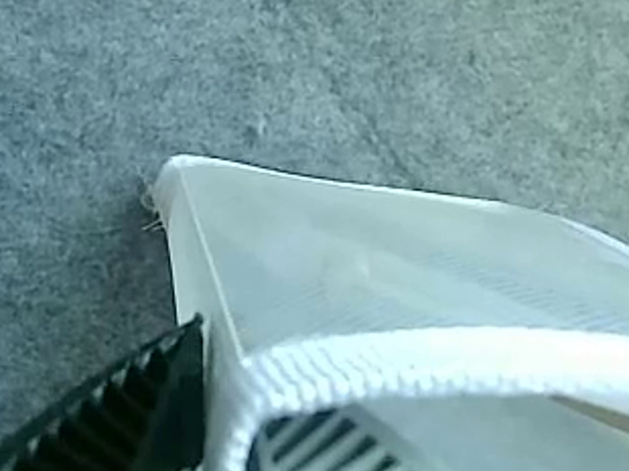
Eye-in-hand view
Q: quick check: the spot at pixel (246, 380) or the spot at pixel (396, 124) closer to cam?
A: The spot at pixel (246, 380) is closest.
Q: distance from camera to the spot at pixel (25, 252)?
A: About 29.1 cm from the camera.
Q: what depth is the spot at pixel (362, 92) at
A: It's 32.5 cm away.
